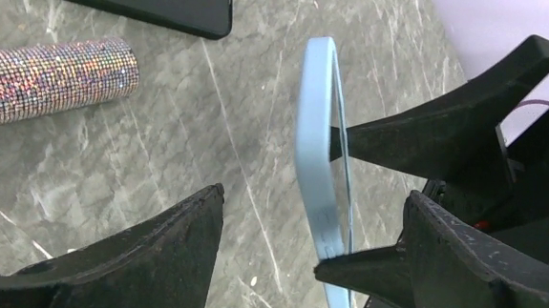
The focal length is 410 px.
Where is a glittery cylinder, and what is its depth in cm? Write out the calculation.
Pixel: (21, 88)
Edges: (26, 48), (33, 116)
Size in pixels = sqrt((33 - 26)**2 + (116 - 48)**2) = 68 px
True size ~ 3.7 cm
Distance from the camera = focal length * true size / size in pixels = 410 * 3.7 / 68 = 22.3 cm
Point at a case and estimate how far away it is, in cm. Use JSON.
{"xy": [322, 174], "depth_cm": 14.1}
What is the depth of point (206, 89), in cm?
33.7
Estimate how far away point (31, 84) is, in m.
0.22
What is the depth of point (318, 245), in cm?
17.2
